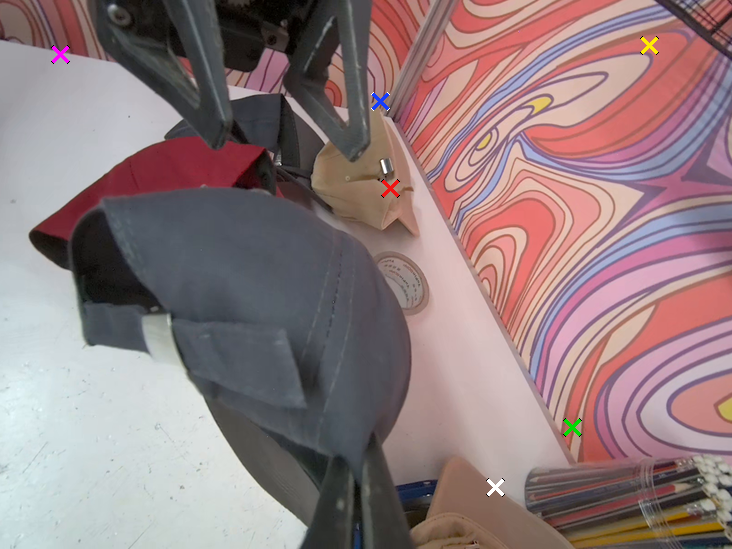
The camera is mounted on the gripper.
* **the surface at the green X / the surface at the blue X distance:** 74 cm
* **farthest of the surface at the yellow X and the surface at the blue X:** the surface at the blue X
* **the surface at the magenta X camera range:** 46 cm
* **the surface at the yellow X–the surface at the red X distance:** 36 cm
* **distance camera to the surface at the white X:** 38 cm
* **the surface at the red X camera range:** 45 cm
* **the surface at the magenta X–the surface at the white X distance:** 83 cm
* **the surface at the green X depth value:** 49 cm
